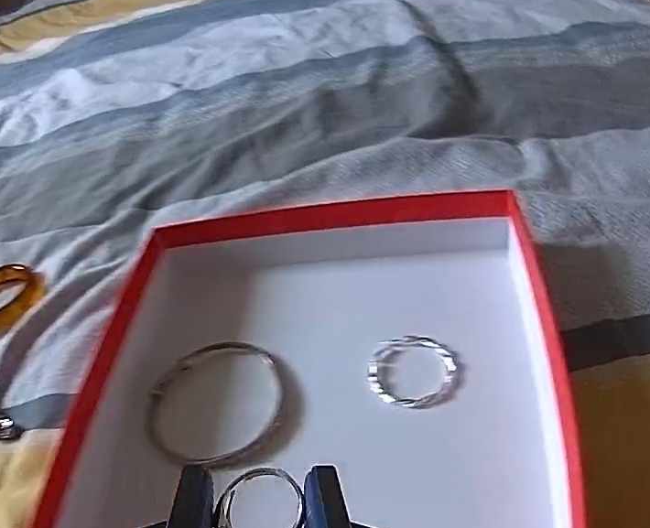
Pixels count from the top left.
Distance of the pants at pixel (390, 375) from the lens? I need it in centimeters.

I can't see the pants here.

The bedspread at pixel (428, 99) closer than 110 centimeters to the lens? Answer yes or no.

yes

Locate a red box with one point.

(470, 461)

